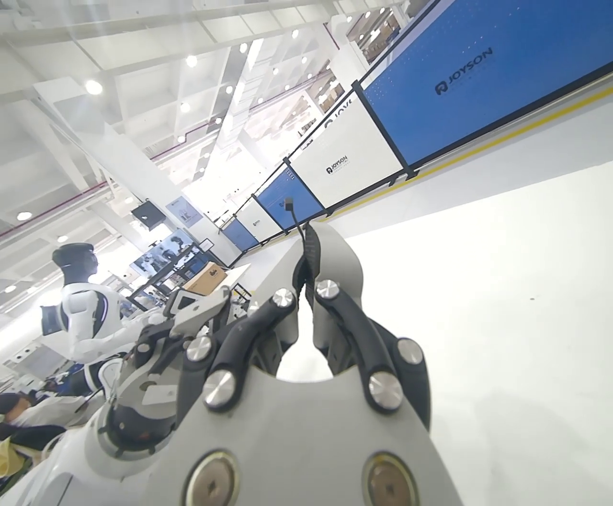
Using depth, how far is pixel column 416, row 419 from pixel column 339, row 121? 2.76 metres
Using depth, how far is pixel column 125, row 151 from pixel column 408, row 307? 4.46 metres
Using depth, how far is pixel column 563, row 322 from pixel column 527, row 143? 1.99 metres
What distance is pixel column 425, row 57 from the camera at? 1.76 metres
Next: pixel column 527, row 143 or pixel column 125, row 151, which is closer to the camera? Pixel column 527, row 143
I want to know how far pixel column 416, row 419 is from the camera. 0.05 metres
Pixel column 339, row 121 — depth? 2.44 metres
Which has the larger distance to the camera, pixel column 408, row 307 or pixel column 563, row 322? Pixel column 408, row 307
